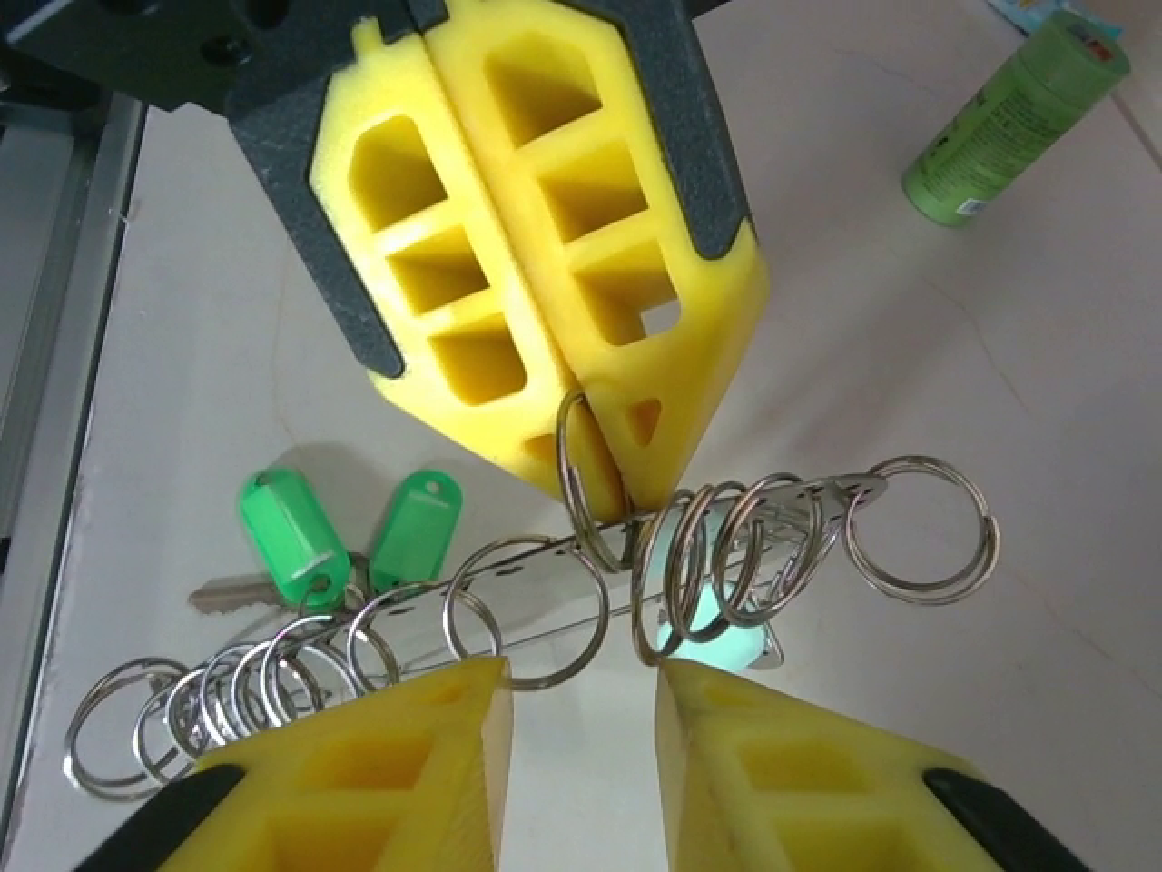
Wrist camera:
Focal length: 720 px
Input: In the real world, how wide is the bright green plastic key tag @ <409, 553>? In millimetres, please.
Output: Approximately 21 mm.
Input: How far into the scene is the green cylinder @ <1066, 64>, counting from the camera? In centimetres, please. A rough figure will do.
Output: It's roughly 34 cm from the lens.
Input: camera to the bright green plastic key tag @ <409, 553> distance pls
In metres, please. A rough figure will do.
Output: Roughly 0.23 m from the viewpoint.
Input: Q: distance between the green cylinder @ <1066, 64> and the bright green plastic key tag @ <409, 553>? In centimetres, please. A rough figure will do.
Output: Roughly 38 cm.
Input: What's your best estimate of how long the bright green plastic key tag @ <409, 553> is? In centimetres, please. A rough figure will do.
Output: I'd put the bright green plastic key tag @ <409, 553> at 4 cm.
